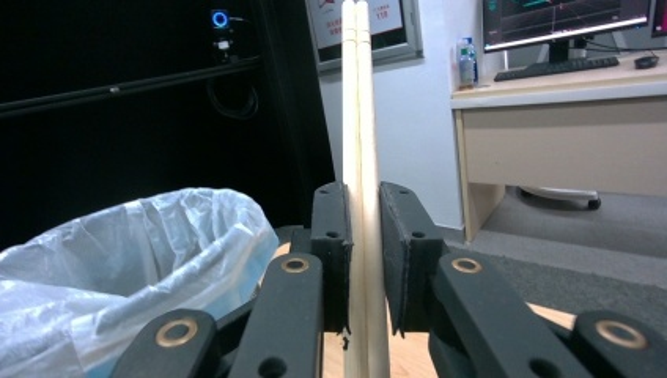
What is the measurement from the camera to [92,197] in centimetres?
119.0

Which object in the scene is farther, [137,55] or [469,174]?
[469,174]

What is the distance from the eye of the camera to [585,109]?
1192 millimetres

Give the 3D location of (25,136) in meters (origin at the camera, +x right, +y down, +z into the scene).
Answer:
(-0.933, -0.159, 1.032)

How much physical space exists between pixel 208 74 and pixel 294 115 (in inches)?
16.86

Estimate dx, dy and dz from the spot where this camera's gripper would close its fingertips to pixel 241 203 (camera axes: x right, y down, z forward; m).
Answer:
(-0.093, 0.008, 0.204)

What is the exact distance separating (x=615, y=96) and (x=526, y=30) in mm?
593

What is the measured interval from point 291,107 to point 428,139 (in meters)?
0.666

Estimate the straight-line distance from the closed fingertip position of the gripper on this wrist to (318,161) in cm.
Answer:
163.0

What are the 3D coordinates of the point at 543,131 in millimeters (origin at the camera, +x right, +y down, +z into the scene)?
(810, -219, 1306)

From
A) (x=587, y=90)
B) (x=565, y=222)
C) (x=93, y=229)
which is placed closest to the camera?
(x=93, y=229)

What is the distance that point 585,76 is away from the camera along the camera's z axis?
123.0cm

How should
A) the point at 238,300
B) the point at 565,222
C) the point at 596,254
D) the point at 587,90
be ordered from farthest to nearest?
the point at 565,222, the point at 596,254, the point at 587,90, the point at 238,300

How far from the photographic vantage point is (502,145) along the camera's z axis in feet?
4.689

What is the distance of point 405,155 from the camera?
1.729 meters

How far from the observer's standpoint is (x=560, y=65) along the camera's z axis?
1.426 meters

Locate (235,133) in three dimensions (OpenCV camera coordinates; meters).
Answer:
(-0.462, -0.262, 1.617)

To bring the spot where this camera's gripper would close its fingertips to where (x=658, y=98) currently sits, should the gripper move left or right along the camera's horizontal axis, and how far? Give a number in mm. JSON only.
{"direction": "right", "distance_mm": 1011}

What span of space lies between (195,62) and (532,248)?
1695mm

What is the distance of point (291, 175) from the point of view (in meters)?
1.785

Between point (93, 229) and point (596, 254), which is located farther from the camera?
point (596, 254)

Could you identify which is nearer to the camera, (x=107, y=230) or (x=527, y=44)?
(x=107, y=230)

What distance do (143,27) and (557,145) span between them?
1.609 metres

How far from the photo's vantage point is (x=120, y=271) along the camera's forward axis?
1.226 ft

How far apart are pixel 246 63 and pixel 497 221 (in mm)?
1507

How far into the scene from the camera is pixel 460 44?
1432mm

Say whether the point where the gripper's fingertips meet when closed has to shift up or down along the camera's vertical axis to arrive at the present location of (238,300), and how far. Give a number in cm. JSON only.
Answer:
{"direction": "down", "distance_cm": 7.4}
